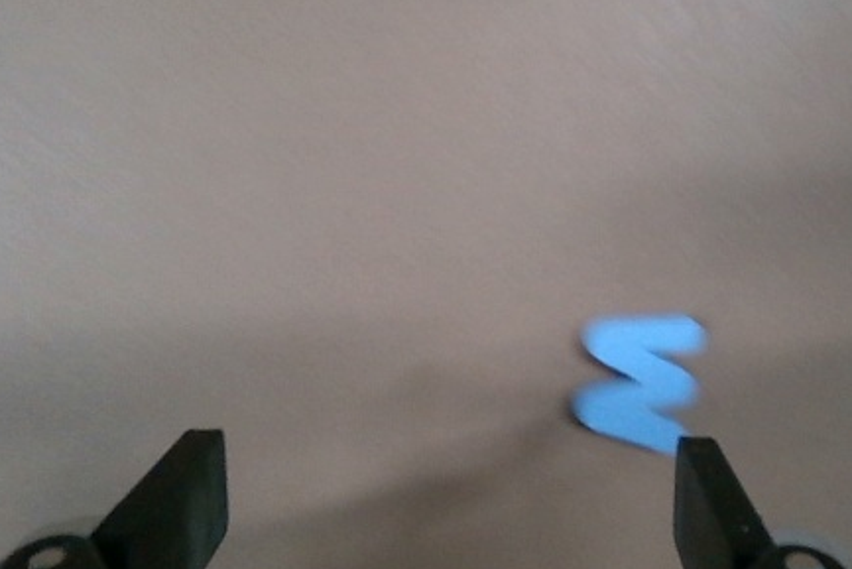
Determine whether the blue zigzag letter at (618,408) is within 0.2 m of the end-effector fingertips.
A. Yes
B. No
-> A
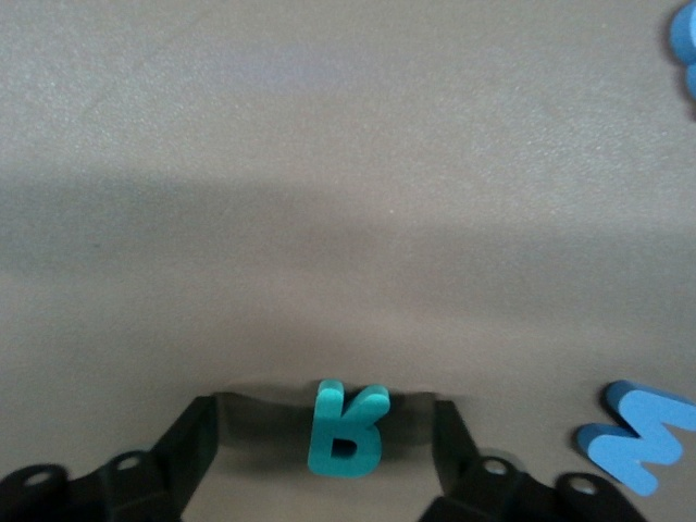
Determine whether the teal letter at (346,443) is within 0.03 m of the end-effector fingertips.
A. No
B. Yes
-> B
